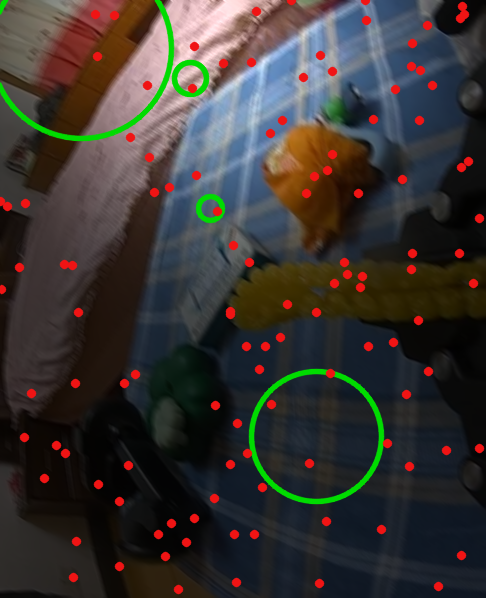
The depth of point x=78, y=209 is 137.6 cm.
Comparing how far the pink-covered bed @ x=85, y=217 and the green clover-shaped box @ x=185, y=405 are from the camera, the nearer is the green clover-shaped box.
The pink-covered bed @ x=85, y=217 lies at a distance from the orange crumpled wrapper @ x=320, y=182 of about 107.8 cm.
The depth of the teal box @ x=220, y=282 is 27.2 cm.
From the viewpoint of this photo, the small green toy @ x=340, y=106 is 22.5 cm away.
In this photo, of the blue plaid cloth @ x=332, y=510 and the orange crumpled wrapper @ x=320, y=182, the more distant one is the orange crumpled wrapper.
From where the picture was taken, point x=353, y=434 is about 17.9 cm away.
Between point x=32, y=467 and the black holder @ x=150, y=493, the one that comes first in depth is the black holder @ x=150, y=493.
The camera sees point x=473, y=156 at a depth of 5.8 cm.
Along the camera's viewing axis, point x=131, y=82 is 136.6 cm out.
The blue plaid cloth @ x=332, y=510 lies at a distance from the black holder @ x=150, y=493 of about 14.3 cm.
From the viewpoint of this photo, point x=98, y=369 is 130.8 cm away.
